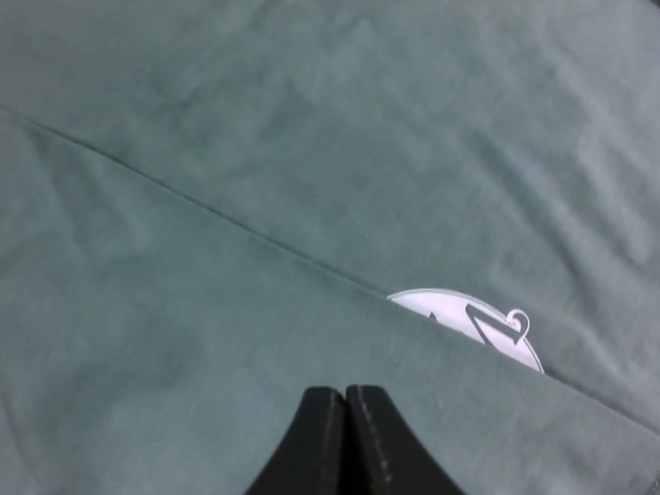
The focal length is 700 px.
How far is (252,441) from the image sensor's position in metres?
0.253

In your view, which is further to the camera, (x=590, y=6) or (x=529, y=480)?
(x=590, y=6)

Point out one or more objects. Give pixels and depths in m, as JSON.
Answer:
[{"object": "white chest logo", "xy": [470, 325], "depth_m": 0.271}]

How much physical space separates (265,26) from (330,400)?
0.773 feet

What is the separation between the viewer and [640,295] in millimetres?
278

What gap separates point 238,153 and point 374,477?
0.718 feet

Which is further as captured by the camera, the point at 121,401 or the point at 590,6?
the point at 590,6

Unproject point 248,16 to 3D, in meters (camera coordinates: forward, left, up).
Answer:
(0.309, 0.036, 0.101)

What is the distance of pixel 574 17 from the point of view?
0.321 metres

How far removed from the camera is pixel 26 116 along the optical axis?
0.946 feet

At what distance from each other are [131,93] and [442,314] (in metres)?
0.158

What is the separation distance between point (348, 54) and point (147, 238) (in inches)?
4.63

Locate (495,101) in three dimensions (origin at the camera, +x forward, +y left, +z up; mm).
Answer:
(304, -71, 63)

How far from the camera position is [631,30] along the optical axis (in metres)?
0.320

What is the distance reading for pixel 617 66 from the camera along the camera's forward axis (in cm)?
31.3

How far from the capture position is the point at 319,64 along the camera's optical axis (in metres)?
0.304

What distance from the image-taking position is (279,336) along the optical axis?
0.869 feet
